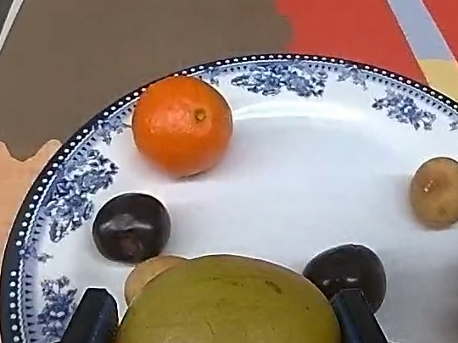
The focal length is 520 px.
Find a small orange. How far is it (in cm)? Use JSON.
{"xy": [183, 118], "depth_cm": 19.5}
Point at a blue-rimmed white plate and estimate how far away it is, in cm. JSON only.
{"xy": [329, 137], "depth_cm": 22.9}
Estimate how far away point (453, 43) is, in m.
0.282
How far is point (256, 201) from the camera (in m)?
0.209
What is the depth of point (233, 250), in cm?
19.5
